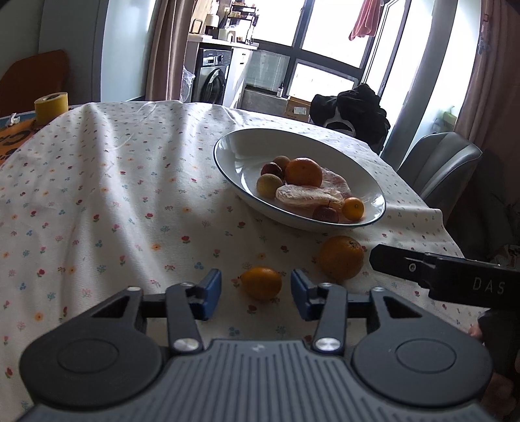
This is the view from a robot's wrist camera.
is the white bowl seen at (240, 153) farther from the camera than the small orange fruit seen at (260, 281) or closer? one word please
farther
If a person carried the small orange fruit seen at (260, 281) to the round brown-green fruit seen at (268, 183), would they be moving it farther from the camera or closer to the camera?
farther
With respect to the picture, does the white bowl seen at (240, 153) head down or up to reach the small orange fruit seen at (260, 281)?
down
The round brown-green fruit seen at (268, 183) doesn't move. Which direction in the frame, up or down, does the small orange fruit seen at (260, 281) have to travel to reach it?
up
width of the small orange fruit seen at (260, 281) more than 0.6 inches? (Y/N)
Y
